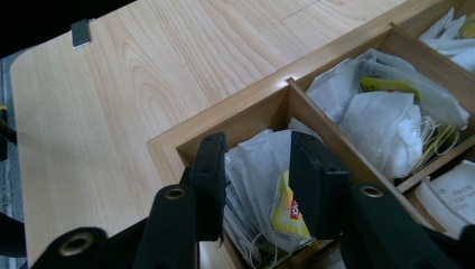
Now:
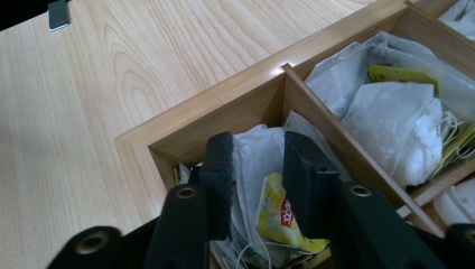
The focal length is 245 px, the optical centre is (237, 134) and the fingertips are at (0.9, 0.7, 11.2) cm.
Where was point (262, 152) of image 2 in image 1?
[270, 153]
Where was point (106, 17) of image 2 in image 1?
[124, 35]
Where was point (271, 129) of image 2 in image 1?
[277, 132]
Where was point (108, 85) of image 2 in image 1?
[127, 97]
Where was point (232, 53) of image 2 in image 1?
[240, 66]
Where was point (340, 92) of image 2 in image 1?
[336, 100]
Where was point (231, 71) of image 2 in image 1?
[239, 82]
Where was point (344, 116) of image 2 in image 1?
[341, 121]
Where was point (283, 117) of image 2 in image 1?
[287, 123]
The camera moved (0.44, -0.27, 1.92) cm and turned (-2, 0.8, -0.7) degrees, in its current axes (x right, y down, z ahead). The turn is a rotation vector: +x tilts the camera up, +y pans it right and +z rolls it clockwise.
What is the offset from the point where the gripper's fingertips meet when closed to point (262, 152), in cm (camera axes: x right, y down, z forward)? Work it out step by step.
Same point in image 1: (270, 153)
Lens distortion: small
Without the rotation = (270, 153) rotated by (2, -0.8, 0.7) degrees = (266, 145)
Disparity in y = 145 - 152 = -7 px, too small to triangulate
Depth ~ 9.6 cm
Right of the camera = (x - centre x) * depth / focal length = (262 - 237) * 9.6 / 245 = 1.0 cm
Down from the camera = (y - centre y) * depth / focal length = (152 - 134) * 9.6 / 245 = 0.7 cm
From the fingertips = (right, down, depth) - fingertips = (1.0, 0.7, 9.6) - (0.9, 0.7, 11.2) = (0.1, 0.0, -1.6) cm
Would closing now pinch that exact spot? yes
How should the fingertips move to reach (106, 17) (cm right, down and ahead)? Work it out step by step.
Same point in image 1: (124, 35)
Lens distortion: small
Without the rotation = (124, 35) rotated by (2, -0.8, 0.7) degrees = (119, 23)
Disparity in x = 119 - 106 = 13 px
Pixels from centre = 119 - 237 = -118 px
Depth = (focal length * move right - pixels from centre * move ahead) / disparity = (245 * 0.44 - (-118) * 1.92) / 13 = (107.8 - (-226.56)) / 13 = 334.36 / 13 = 25.7 cm
Right of the camera ~ -13.8 cm
Down from the camera ~ -12.5 cm
From the fingertips = (right, down, depth) - fingertips = (-13.8, -12.5, 25.7) - (0.9, 0.7, 11.2) = (-14.7, -13.2, 14.5) cm
Would closing now pinch that exact spot? no
